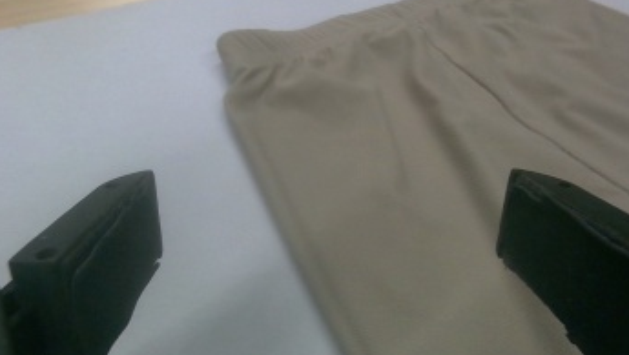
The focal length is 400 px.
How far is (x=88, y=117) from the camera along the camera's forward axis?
18.2 cm

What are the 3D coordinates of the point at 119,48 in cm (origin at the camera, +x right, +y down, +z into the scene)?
(-11.1, -7.4, 21.6)

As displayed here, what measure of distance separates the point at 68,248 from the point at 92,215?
1.1 cm

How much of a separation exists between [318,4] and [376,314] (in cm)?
20.9

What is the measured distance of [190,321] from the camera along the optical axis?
133 millimetres

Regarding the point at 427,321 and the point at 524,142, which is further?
the point at 524,142

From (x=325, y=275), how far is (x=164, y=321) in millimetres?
58

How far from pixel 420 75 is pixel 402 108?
1.11 inches

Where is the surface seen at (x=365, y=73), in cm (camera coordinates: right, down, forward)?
(2.8, -5.9, 22.5)

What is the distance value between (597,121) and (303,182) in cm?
16.7

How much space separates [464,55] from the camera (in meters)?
0.25

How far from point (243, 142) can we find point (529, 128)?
149 millimetres

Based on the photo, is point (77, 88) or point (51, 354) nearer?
point (51, 354)

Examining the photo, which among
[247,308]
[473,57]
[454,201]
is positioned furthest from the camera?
[473,57]

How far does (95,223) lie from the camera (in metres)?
0.07

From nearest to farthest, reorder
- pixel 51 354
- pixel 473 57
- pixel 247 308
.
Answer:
pixel 51 354 → pixel 247 308 → pixel 473 57

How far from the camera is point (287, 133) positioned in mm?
190

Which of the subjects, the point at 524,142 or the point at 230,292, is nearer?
the point at 230,292

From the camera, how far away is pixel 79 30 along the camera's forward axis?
221mm

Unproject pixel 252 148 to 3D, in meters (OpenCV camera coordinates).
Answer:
(-0.029, -0.014, 0.182)

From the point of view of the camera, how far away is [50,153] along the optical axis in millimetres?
167

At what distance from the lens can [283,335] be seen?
0.14 meters

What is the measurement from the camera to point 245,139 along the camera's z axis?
0.18 metres
